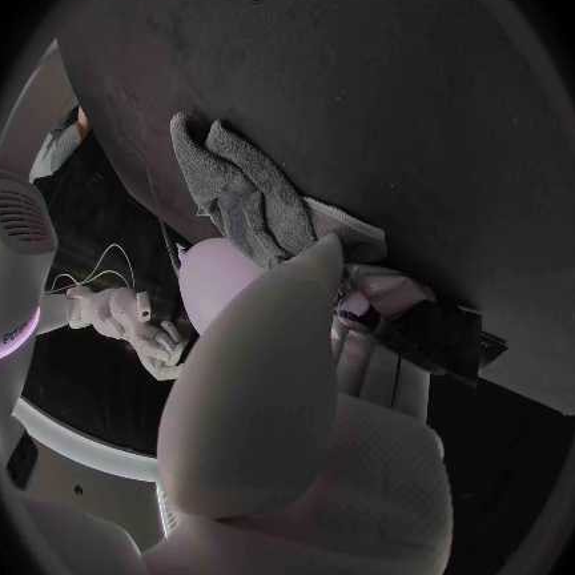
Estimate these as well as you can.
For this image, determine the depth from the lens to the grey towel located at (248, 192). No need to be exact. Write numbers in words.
One hundred thirty-six millimetres.
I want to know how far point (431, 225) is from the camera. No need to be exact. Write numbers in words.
Eighty-seven millimetres.
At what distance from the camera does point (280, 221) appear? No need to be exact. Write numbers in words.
One hundred thirty-nine millimetres.
